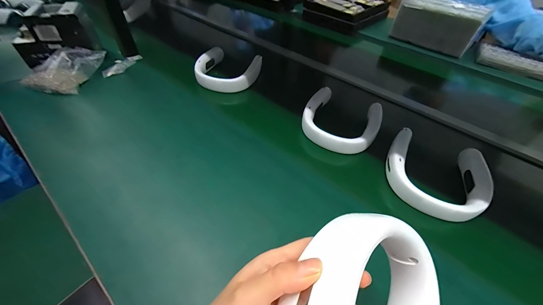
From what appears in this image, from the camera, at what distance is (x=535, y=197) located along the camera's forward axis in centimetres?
134.1

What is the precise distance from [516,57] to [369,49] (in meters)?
0.581

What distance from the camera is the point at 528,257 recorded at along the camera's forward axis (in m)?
0.362

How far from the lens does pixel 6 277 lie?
0.592 meters

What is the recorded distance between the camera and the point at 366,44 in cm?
120.1

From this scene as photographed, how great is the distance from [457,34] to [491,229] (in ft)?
2.981

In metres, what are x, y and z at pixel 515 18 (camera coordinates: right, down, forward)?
(1.030, -0.567, 0.964)

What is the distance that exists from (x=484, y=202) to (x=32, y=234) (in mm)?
1074

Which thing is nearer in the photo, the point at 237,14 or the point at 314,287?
the point at 314,287

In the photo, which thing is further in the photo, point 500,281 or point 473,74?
point 473,74

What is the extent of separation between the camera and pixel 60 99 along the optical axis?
0.621 meters

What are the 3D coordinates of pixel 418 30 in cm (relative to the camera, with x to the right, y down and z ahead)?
(65.7, -54.7, 102.4)

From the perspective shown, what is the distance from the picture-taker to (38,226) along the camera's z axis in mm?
635

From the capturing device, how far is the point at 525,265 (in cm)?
35.8

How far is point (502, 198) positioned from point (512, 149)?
377 millimetres

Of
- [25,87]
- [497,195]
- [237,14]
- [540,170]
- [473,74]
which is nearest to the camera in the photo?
[25,87]

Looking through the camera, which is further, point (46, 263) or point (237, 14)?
point (237, 14)

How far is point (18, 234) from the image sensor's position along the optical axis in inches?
24.35

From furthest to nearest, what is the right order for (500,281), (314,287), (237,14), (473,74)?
(237,14) → (473,74) → (500,281) → (314,287)

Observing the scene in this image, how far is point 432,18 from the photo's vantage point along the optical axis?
0.973 metres

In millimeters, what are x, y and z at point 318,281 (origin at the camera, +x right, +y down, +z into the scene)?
(30, 82, 146)

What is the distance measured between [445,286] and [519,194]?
155.3cm
